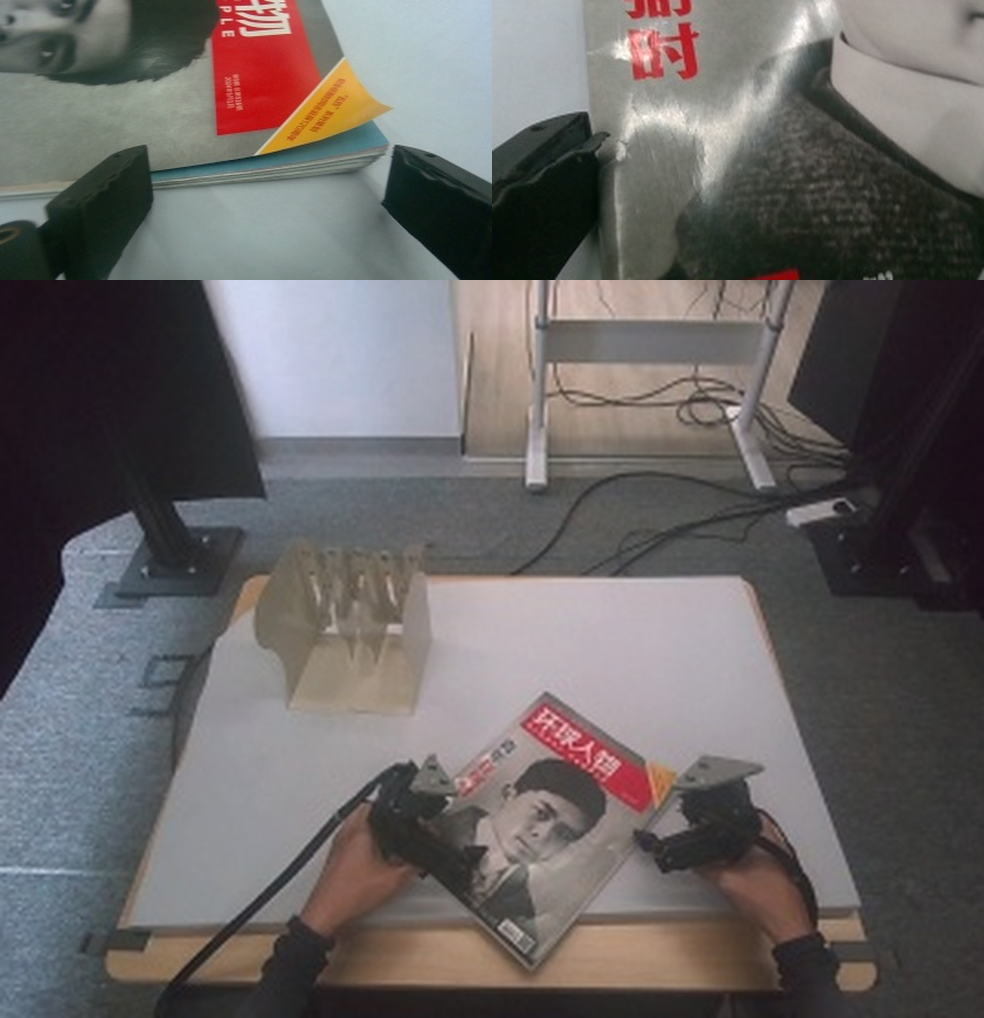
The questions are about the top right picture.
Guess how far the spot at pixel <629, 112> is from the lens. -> The camera is 9.5 centimeters from the spot at pixel <629, 112>.
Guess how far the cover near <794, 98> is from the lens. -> The camera is 9.7 centimeters from the cover near <794, 98>.
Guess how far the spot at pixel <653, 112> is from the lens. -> The camera is 9.5 centimeters from the spot at pixel <653, 112>.
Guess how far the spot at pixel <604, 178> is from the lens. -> The camera is 8.9 centimeters from the spot at pixel <604, 178>.
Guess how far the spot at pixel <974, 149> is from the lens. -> The camera is 9.2 centimeters from the spot at pixel <974, 149>.
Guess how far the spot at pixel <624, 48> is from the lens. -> The camera is 10.1 centimeters from the spot at pixel <624, 48>.
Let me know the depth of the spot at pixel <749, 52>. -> Somewhere near 10.1 centimeters.
